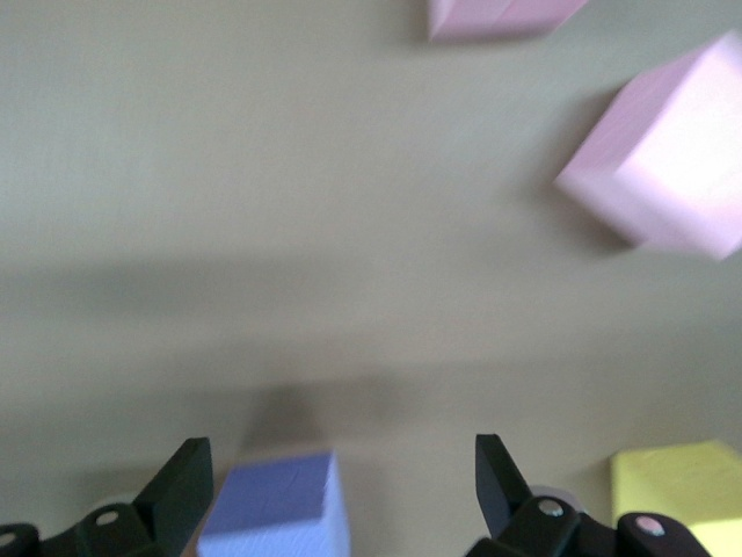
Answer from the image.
Which would a vertical shutter slit moving right-to-left across the frame expose first, the block near (279, 507) or the pink cube near (455, 17)?
the pink cube
Wedging a spacer between the block near (279, 507) and the pink cube near (455, 17), should it be placed just right or left of the block near (279, 507) in the image?
right
